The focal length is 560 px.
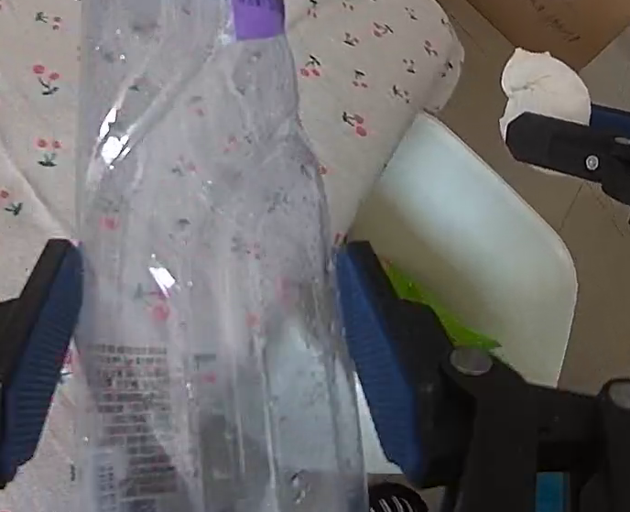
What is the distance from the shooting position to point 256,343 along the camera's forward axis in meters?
0.110

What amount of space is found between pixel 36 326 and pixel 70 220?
0.138 metres

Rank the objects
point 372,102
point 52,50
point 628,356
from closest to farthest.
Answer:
1. point 52,50
2. point 372,102
3. point 628,356

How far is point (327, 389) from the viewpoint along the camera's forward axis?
0.116m

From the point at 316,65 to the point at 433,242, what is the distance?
247mm

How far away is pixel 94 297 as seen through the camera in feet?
0.353

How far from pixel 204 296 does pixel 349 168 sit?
0.198 metres

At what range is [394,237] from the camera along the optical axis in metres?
0.531

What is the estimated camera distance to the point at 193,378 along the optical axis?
0.343ft

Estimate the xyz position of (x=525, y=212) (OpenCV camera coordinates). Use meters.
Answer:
(0.175, -0.028, 0.446)

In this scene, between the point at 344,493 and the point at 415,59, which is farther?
the point at 415,59

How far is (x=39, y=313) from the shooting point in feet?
0.292

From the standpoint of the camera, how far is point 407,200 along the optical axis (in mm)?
492

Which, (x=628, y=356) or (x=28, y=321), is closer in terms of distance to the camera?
(x=28, y=321)

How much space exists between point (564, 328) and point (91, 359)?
39.6 cm

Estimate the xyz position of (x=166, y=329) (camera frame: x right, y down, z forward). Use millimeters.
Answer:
(-27, 14, 104)

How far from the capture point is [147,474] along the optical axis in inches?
3.93
